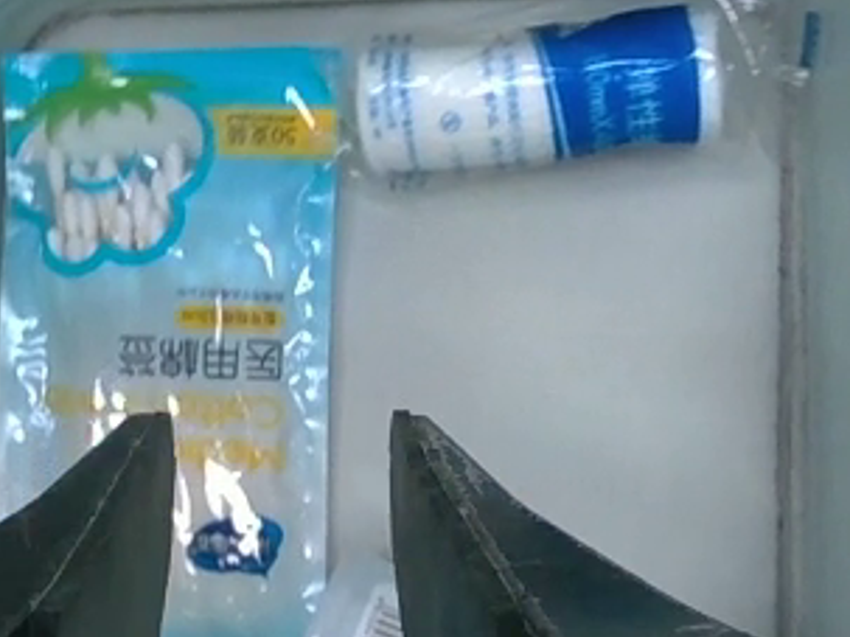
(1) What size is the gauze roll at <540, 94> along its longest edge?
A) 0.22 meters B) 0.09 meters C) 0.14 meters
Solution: B)
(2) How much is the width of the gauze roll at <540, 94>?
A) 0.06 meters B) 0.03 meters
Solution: B)
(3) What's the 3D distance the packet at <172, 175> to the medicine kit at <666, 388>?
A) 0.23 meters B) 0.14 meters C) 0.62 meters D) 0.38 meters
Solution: B)
